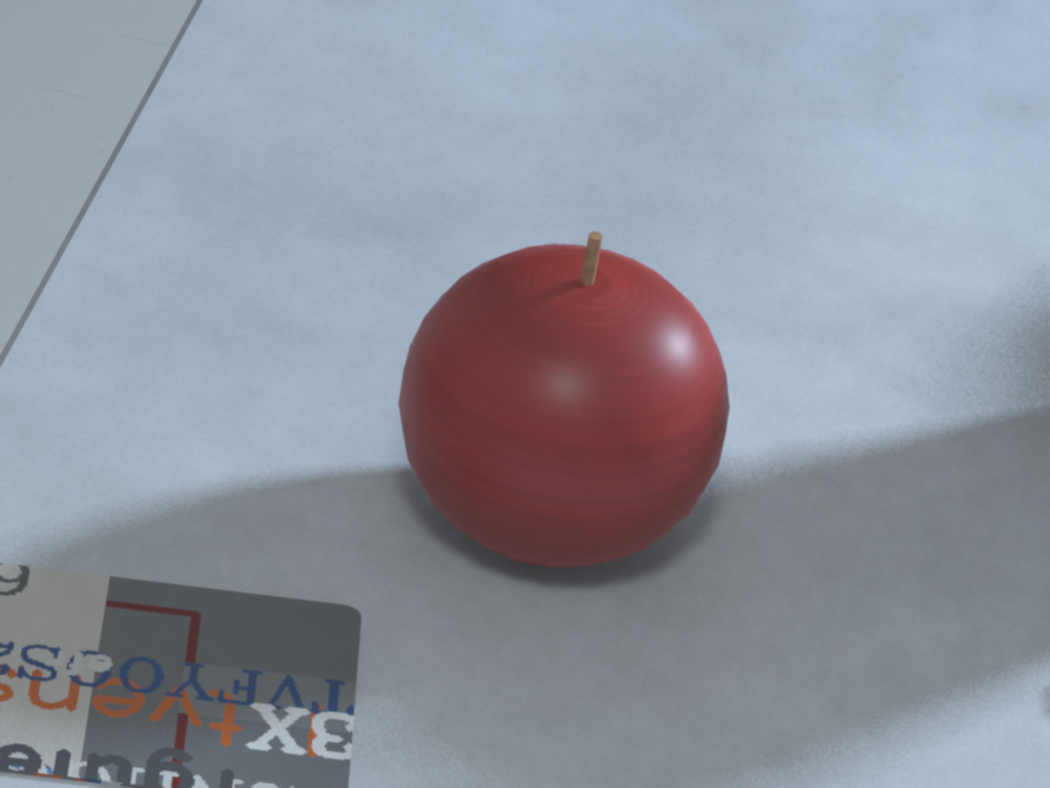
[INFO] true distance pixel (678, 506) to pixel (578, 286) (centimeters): 4.4
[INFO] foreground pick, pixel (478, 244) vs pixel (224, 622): pixel (224, 622)
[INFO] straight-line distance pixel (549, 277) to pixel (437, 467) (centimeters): 3.9
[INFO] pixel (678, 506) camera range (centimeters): 72.5
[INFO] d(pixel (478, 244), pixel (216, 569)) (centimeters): 12.3
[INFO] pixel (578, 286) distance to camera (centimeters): 72.0
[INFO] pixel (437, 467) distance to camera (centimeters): 72.2
